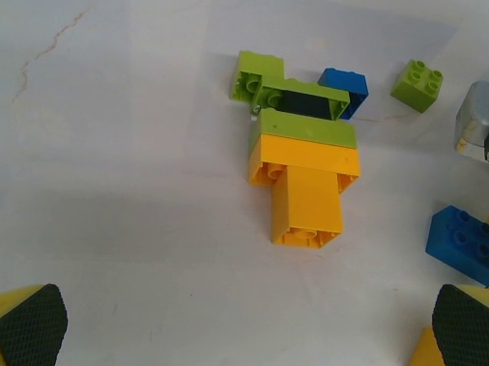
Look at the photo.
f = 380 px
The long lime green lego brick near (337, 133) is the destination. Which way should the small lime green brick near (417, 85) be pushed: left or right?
left
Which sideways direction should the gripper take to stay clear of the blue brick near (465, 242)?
left
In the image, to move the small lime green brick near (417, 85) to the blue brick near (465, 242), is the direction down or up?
down
